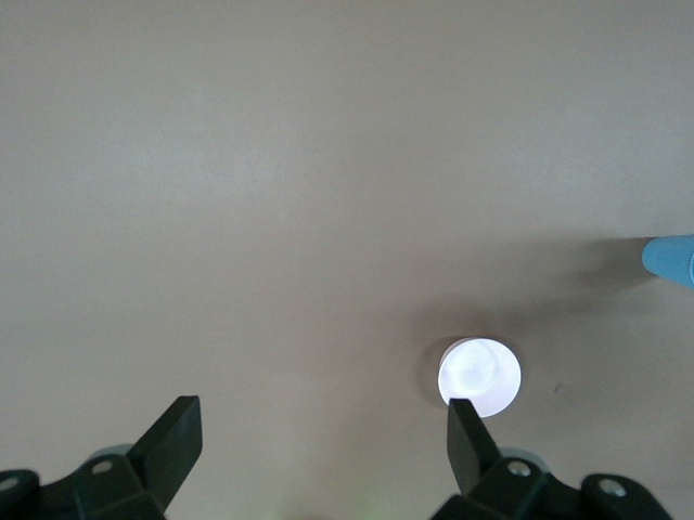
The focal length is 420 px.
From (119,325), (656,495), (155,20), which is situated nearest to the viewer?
(155,20)

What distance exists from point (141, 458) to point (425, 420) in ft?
1.950

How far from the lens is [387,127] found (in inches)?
23.37

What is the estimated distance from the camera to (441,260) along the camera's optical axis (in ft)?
2.031

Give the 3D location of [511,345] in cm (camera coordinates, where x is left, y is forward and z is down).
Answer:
(-24.5, 63.7, 12.2)

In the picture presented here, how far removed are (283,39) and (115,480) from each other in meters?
0.599

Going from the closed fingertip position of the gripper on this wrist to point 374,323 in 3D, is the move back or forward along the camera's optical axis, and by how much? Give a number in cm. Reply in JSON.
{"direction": "forward", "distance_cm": 46.7}

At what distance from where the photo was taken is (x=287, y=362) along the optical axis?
63.8 centimetres

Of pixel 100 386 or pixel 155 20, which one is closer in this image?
pixel 155 20

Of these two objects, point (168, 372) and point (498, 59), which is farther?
point (168, 372)

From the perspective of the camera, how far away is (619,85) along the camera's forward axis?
58.8 cm

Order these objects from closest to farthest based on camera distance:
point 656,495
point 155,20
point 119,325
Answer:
1. point 155,20
2. point 119,325
3. point 656,495

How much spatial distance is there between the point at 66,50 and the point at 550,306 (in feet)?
2.567

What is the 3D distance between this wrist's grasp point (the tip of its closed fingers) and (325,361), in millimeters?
482

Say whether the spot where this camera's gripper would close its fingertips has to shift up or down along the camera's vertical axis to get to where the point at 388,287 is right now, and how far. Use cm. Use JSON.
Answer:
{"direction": "up", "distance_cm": 2.8}

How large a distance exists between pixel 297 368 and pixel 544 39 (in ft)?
1.939

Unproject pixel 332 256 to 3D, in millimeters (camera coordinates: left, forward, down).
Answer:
(26, 617, -12)

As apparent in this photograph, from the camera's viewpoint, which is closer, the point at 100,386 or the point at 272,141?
the point at 272,141

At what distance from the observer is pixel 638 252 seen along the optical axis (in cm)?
62.0

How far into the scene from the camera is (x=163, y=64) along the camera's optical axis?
58.0 centimetres

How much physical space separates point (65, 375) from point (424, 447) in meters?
0.565

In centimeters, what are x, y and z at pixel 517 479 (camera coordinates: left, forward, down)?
(-4.0, 10.0, 5.2)

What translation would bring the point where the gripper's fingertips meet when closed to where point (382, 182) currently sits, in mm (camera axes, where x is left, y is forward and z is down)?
(-56, 439, -180)

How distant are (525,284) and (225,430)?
20.12 inches

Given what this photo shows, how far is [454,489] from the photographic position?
667 mm

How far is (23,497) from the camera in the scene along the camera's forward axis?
0.095m

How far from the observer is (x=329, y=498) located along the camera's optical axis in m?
0.667
